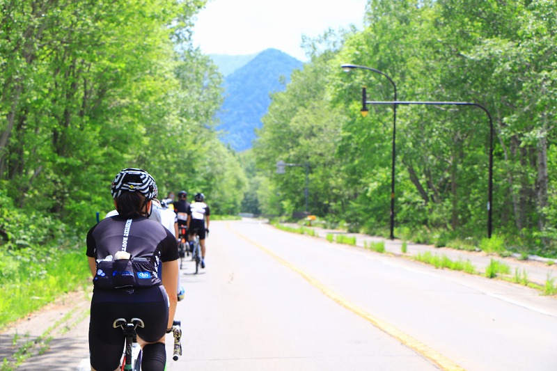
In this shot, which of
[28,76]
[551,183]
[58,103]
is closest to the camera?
[28,76]

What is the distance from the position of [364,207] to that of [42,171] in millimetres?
27491

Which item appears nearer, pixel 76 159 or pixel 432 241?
pixel 76 159

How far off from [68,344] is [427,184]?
36047 mm

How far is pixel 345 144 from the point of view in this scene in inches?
2020

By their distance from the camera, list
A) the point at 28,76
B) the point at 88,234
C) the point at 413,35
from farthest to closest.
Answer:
the point at 413,35 > the point at 28,76 > the point at 88,234

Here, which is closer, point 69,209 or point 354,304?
point 354,304

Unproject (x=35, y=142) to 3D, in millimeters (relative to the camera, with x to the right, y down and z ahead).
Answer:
(-7031, -1251, 20422)

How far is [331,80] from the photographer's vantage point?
164 feet

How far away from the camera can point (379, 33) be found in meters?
45.2

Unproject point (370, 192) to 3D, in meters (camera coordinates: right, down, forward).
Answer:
(5.72, 0.43, 44.00)

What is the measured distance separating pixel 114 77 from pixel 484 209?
19.0 meters

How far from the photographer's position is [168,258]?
4.28 meters

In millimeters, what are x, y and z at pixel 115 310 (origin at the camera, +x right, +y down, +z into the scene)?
(-909, 697, 3941)

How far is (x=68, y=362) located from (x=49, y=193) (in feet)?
61.3

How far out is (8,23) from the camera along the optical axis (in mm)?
16672

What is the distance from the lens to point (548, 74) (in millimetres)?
23188

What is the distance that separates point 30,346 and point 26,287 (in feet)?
15.2

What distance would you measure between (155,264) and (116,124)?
23421 mm

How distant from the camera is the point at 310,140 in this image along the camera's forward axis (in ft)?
243

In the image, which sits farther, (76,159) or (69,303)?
(76,159)

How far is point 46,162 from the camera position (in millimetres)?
23125

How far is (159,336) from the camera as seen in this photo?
411 cm
